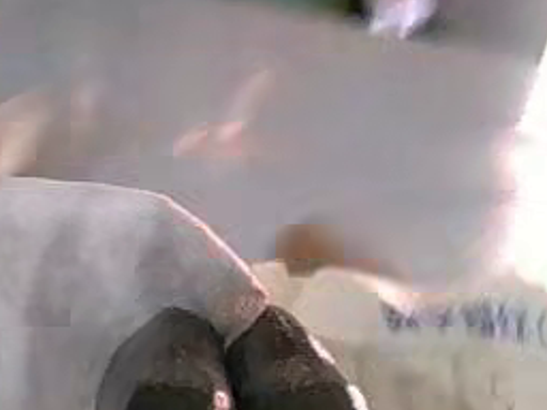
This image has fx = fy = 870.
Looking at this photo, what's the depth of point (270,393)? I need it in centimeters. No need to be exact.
About 7 cm.

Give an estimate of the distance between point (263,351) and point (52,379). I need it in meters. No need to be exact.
About 0.03 m.

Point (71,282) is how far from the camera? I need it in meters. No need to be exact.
About 0.10 m.

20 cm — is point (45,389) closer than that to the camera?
Yes.

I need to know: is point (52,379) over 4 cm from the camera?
Yes.

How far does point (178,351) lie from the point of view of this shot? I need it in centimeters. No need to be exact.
About 8 cm.

